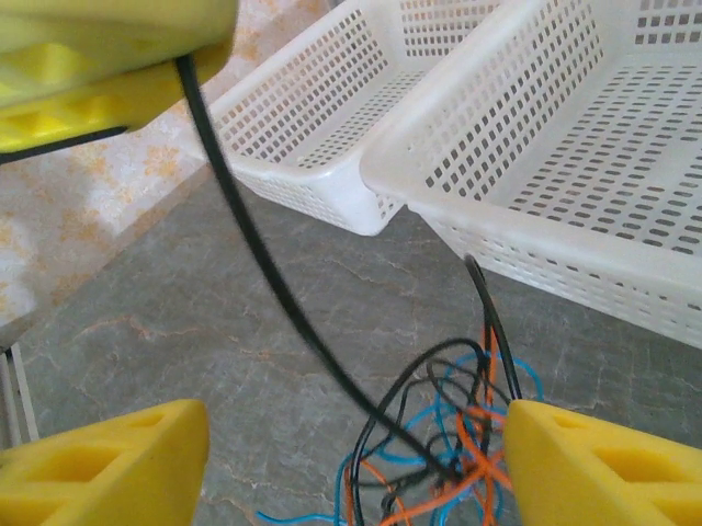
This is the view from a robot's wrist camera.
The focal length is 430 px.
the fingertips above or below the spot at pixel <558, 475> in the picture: Above.
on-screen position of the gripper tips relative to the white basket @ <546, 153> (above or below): Below.
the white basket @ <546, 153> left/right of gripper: Right.
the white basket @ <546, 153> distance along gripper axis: 29.0 cm.
